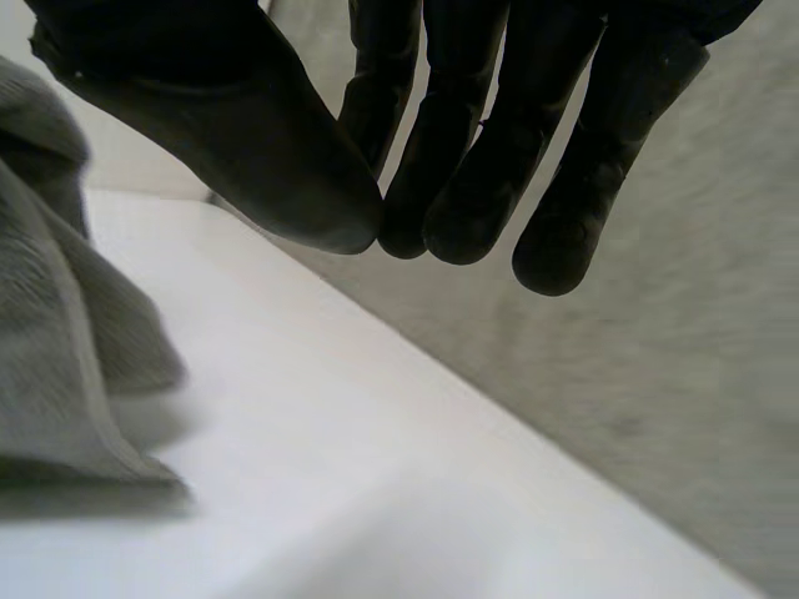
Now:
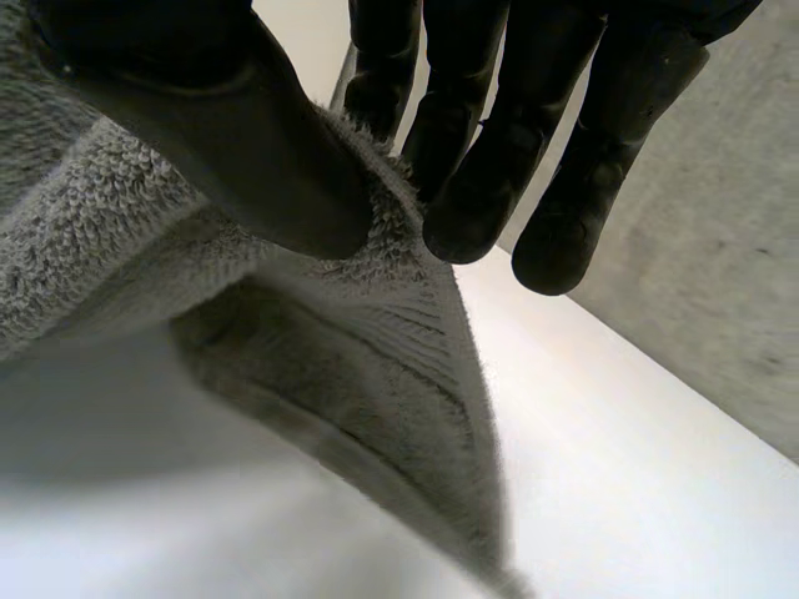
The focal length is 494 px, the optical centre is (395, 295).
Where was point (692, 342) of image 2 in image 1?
[561, 407]
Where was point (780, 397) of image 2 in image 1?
[640, 455]
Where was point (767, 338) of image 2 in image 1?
[622, 400]
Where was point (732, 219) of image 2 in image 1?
[582, 290]
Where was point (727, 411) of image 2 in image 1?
[597, 472]
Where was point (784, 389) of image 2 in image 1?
[642, 448]
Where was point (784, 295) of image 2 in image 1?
[631, 359]
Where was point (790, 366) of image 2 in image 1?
[644, 425]
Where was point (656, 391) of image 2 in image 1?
[529, 460]
